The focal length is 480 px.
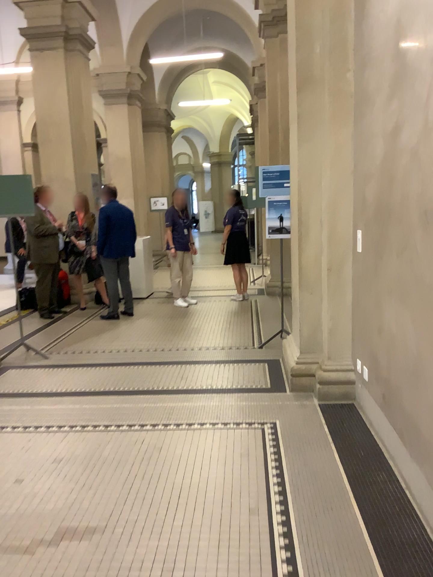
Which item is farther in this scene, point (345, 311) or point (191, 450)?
point (345, 311)

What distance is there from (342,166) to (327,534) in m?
2.23

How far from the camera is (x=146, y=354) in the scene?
184 inches

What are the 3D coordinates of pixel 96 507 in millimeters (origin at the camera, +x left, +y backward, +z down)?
(572, -2328, 1086)

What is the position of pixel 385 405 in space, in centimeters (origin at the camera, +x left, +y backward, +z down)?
(-95, -269, 69)

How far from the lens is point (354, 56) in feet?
9.86

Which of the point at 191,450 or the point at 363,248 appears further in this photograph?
the point at 363,248

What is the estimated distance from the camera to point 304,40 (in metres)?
3.40

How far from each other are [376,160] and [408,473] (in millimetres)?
1643

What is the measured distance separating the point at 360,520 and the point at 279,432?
924 mm

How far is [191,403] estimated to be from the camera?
11.7 ft

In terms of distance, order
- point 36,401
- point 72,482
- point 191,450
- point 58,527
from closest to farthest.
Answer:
point 58,527 < point 72,482 < point 191,450 < point 36,401

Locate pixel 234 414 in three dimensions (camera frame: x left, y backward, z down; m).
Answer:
(-0.13, -3.34, 0.92)

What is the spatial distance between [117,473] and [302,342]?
177 centimetres

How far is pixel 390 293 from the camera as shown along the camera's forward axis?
2.53 metres

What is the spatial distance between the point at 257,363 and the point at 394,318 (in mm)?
1921

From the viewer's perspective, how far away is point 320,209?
3473 millimetres

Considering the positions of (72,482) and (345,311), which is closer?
(72,482)

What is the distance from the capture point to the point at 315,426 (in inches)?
122

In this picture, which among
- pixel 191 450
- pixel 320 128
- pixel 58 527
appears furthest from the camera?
pixel 320 128

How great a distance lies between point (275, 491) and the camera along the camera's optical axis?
239 centimetres

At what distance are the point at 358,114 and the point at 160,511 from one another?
2.52 meters

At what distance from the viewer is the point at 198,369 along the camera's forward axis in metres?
4.18
